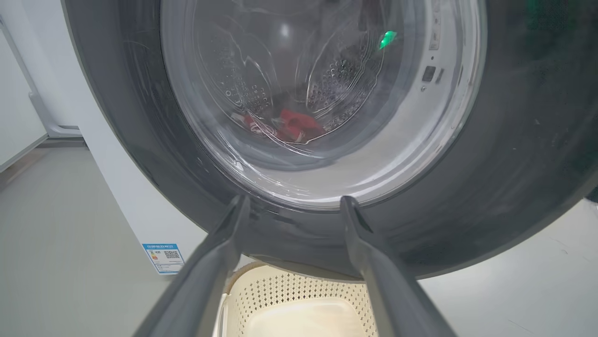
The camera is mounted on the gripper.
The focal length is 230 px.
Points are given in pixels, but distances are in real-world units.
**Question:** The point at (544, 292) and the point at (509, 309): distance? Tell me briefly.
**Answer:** About 143 mm apart.

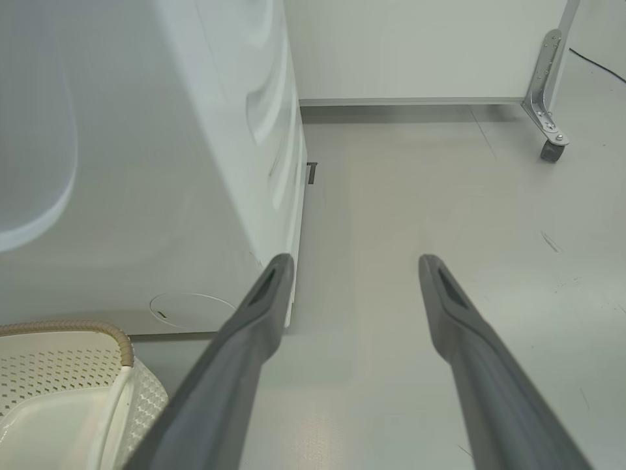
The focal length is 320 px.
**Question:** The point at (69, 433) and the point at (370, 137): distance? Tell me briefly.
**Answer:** About 759 mm apart.

